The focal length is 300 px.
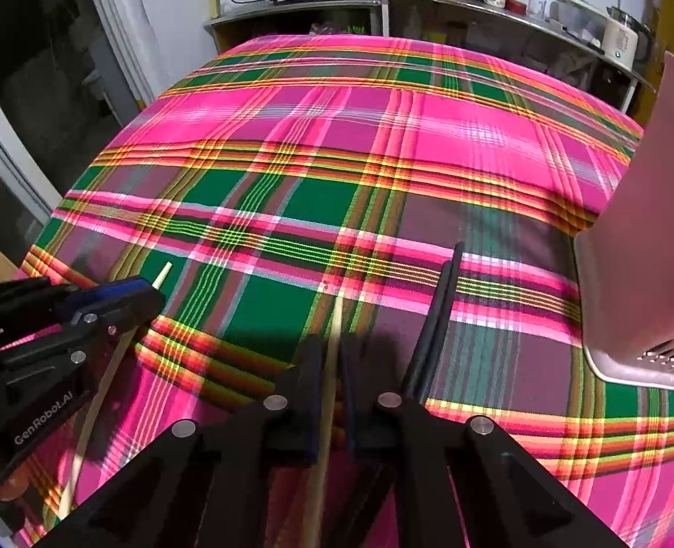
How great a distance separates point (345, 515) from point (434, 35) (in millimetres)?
1508

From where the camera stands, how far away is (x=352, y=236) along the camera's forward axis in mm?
156

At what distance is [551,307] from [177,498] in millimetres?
169

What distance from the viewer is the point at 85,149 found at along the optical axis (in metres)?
1.745

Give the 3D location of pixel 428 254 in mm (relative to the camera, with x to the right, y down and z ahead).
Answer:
(47, -10, 147)

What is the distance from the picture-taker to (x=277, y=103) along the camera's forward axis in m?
0.241

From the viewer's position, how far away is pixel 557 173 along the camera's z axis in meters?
0.172

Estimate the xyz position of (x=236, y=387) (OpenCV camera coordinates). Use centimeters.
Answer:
(-4.5, 5.1, 12.1)

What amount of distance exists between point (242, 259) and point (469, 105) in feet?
0.769

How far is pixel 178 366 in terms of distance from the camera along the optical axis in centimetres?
12.7

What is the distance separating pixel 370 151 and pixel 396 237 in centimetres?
7.6

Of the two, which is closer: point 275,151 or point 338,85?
point 275,151

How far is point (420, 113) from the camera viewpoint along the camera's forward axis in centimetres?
21.3

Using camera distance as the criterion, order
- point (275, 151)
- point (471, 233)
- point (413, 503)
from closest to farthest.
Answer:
point (413, 503)
point (471, 233)
point (275, 151)

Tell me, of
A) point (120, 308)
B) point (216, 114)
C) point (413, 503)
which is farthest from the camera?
point (216, 114)

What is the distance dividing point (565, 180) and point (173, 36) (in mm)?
1311

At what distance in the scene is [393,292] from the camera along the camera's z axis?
138 millimetres

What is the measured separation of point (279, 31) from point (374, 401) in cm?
144.8

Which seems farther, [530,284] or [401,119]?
[401,119]

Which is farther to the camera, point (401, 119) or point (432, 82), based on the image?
point (432, 82)

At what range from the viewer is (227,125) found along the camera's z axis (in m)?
0.228

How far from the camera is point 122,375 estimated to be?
4.93 inches

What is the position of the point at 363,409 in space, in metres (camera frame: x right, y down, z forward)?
(0.008, 0.038, 0.078)
